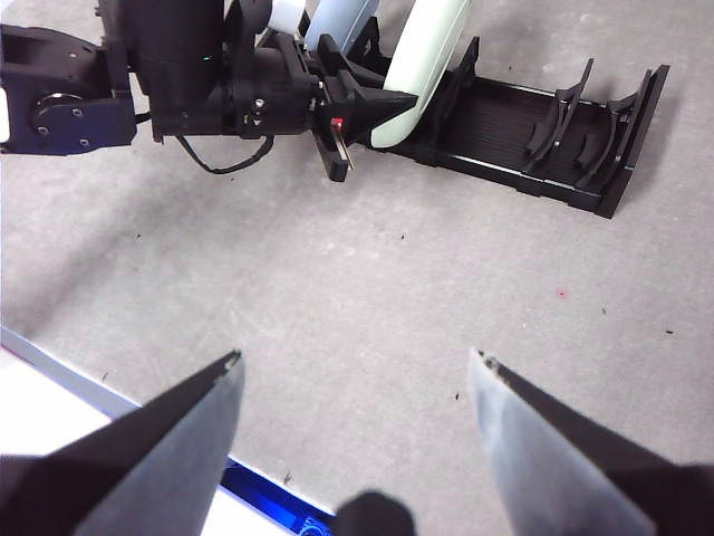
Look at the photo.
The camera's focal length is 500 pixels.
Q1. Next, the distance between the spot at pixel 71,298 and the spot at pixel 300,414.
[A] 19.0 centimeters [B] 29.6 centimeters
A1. B

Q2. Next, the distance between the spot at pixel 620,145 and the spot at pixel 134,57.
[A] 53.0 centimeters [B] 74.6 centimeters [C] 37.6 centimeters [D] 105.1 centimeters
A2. C

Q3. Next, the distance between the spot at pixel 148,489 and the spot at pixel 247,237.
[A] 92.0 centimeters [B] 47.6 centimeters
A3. B

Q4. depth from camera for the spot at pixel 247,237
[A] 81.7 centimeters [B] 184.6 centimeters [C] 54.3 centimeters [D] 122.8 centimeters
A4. C

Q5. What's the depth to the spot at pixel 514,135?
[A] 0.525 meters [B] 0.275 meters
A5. A

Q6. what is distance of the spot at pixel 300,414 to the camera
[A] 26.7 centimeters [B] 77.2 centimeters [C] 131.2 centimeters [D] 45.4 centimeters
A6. D

